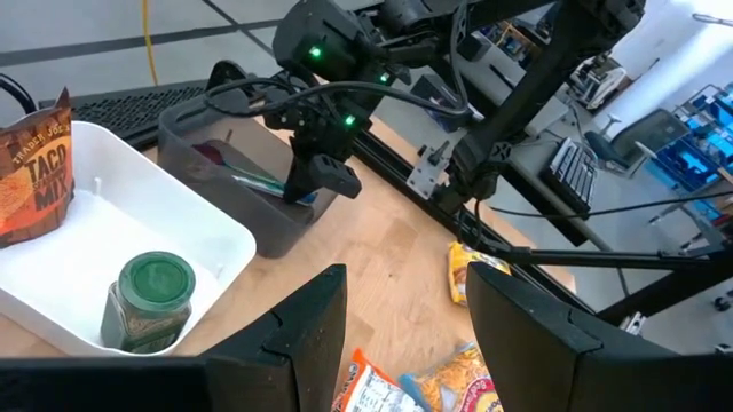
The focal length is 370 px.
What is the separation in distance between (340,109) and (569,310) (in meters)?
0.355

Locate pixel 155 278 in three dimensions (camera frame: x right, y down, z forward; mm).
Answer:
(-138, 44, 237)

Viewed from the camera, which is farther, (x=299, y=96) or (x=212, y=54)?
(x=212, y=54)

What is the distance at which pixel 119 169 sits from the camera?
1.116 ft

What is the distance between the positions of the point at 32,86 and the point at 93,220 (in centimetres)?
153.4

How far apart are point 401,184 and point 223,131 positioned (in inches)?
12.12

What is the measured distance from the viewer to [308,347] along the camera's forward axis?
2.61 inches

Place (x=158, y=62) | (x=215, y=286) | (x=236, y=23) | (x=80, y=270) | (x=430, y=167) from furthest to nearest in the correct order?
(x=236, y=23) → (x=158, y=62) → (x=430, y=167) → (x=215, y=286) → (x=80, y=270)

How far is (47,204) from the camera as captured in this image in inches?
11.63

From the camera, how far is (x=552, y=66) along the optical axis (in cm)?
48.6

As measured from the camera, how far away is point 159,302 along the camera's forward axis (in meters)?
0.230

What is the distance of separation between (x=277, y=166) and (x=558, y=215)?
2.189 feet

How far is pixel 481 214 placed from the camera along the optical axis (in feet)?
2.497

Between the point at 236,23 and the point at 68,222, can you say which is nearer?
the point at 68,222

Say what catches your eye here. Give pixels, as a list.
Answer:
- bin (230, 172)

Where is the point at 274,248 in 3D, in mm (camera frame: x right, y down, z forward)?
(-108, 44, 422)

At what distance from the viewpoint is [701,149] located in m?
4.164

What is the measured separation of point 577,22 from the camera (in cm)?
44.3
